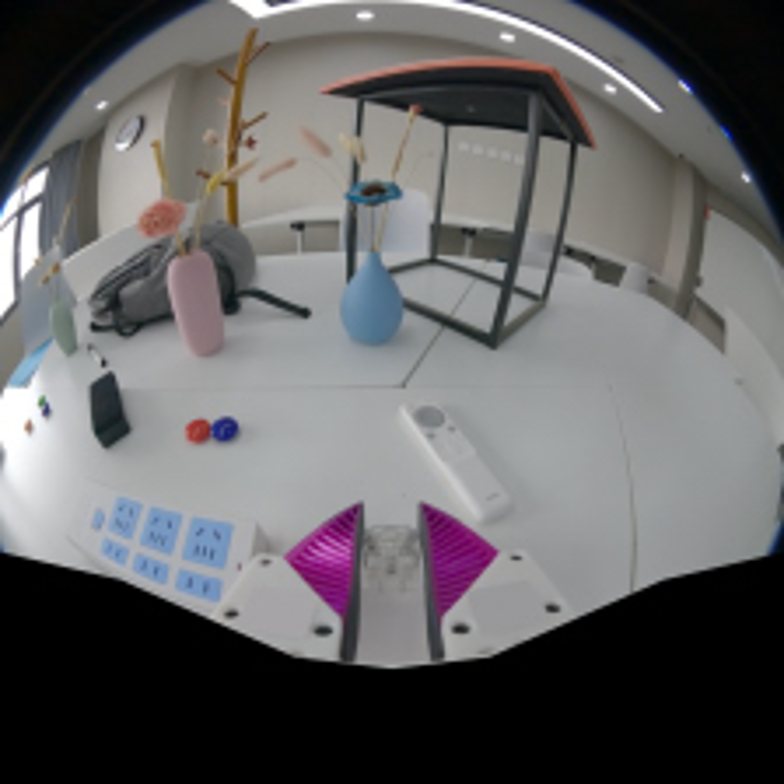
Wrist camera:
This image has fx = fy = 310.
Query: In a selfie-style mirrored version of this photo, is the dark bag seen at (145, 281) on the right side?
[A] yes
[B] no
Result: A
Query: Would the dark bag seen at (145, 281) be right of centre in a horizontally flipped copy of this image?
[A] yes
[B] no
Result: A
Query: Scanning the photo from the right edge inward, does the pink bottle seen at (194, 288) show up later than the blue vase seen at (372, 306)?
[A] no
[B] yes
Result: B
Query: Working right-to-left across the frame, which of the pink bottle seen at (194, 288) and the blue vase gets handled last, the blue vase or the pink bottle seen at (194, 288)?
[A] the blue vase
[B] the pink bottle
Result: B
